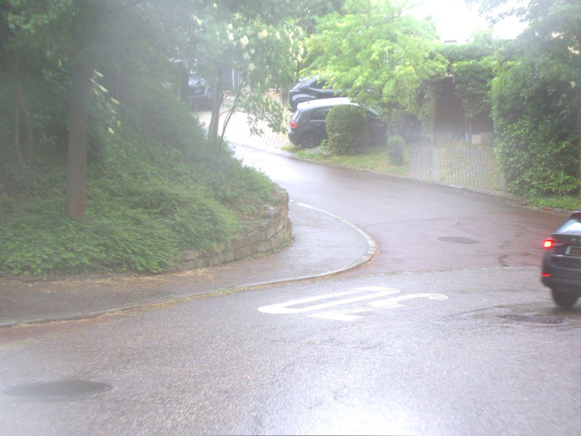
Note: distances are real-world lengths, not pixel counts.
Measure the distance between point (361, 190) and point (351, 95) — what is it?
6596mm

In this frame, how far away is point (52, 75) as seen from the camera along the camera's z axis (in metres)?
18.4

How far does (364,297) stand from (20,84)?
26.2ft

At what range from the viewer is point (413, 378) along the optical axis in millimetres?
10316

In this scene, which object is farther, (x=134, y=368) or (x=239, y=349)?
(x=239, y=349)

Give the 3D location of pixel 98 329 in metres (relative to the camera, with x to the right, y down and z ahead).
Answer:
(-2.07, 1.19, 13.40)

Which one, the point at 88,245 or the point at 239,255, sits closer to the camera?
the point at 88,245

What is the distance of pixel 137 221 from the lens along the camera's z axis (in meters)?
18.7

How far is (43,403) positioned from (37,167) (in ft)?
37.5

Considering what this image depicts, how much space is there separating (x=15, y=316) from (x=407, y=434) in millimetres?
6800

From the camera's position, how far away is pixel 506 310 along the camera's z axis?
54.1 feet

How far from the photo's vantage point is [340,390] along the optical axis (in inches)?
375

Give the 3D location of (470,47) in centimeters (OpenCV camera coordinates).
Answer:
(578, -542, 3984)

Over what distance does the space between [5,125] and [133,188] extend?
7.56 ft

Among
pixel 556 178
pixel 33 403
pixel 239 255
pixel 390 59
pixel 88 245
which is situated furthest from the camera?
pixel 390 59

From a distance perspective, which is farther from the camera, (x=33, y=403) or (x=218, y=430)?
(x=33, y=403)

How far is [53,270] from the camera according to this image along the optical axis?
16.3m

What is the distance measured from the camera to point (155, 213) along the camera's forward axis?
19531 millimetres

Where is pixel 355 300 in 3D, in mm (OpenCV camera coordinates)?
(870, 1095, 16622)

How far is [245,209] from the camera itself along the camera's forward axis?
2250 centimetres

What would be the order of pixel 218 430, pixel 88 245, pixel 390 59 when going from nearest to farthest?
pixel 218 430
pixel 88 245
pixel 390 59

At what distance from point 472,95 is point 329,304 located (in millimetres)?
24006

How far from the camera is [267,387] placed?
962 centimetres
